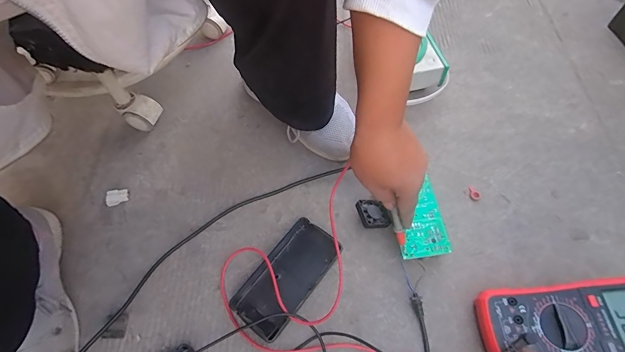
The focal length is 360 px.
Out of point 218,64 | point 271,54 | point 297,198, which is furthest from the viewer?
point 218,64

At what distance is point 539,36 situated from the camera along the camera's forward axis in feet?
2.213

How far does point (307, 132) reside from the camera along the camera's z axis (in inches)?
20.89

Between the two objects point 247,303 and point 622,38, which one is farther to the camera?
point 622,38

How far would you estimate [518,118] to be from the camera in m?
0.585

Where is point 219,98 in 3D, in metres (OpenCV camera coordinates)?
(-0.162, -0.135, 0.616)

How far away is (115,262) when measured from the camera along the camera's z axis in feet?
1.596

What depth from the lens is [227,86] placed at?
628 mm

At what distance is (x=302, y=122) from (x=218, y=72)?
0.808ft

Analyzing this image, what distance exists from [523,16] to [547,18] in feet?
0.142

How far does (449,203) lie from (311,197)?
19.5 cm

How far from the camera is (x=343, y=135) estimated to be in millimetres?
528

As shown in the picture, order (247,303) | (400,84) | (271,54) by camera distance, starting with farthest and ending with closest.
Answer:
(247,303) → (271,54) → (400,84)

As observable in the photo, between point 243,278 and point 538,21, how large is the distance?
0.720m

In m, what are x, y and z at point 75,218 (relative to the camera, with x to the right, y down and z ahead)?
(-0.347, 0.061, 0.519)

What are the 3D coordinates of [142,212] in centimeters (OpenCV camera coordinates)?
(-24.8, 5.2, 52.1)

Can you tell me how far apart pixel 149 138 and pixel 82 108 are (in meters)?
0.152

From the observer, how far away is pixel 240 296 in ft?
1.494

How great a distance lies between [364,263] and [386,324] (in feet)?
0.250

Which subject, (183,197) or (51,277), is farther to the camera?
(183,197)

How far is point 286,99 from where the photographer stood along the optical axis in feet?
1.505

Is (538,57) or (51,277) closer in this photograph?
(51,277)

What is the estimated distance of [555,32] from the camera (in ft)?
2.233
